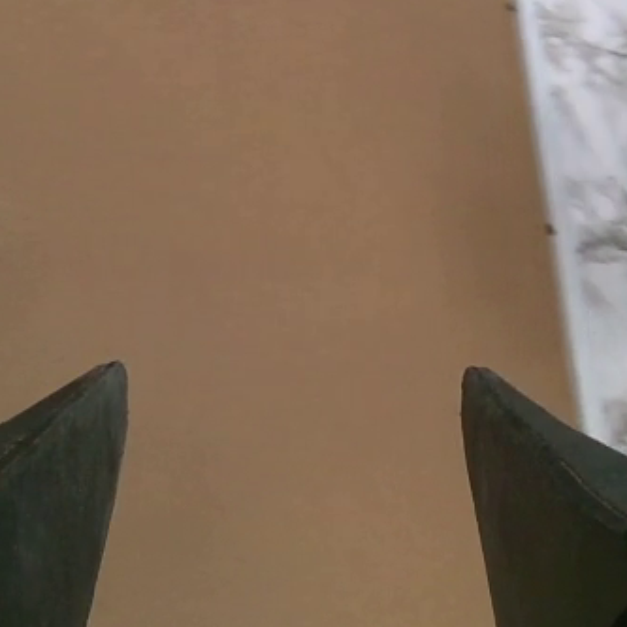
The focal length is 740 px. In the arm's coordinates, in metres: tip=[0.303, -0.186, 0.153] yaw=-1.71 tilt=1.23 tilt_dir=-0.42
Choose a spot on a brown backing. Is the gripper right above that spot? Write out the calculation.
Brown backing: at (247, 172)
Where the gripper would land: (81, 420)
Error right in the picture ≈ 0.058 m
Error up in the picture ≈ 0.102 m
Picture right, in the arm's axes = (cos(yaw), sin(yaw)) = (cos(-1.71), sin(-1.71)) = (-0.139, -0.990)
Picture up, in the arm's axes = (-sin(yaw), cos(yaw)) = (0.990, -0.139)
Move = error right × picture right + error up × picture up = 0.058 × (-0.139, -0.990) + 0.102 × (0.990, -0.139) = (0.093, -0.072) m
Target = tip + move = (0.303, -0.186) + (0.093, -0.072) = (0.396, -0.258) m
Length of the move = √(0.093² + (-0.072)²) = 0.118 m
Lined up (within 0.02 m)? 0.118 ≥ 0.02, so no
